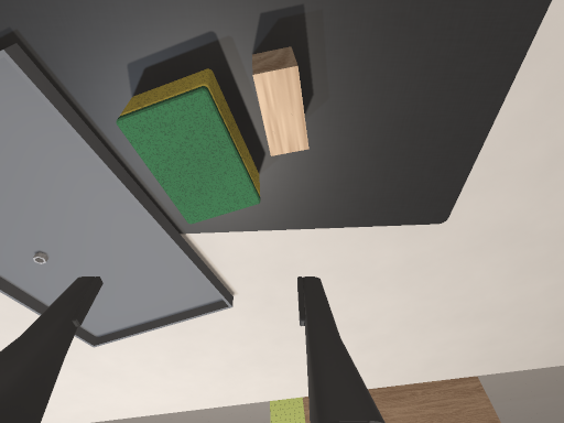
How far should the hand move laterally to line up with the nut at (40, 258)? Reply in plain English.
I'd say 7.7 inches to the left.

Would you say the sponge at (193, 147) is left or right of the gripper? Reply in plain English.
I'd say left.

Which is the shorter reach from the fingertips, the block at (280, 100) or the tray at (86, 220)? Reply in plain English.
Nearer: the block

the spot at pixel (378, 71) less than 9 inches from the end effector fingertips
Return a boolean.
true

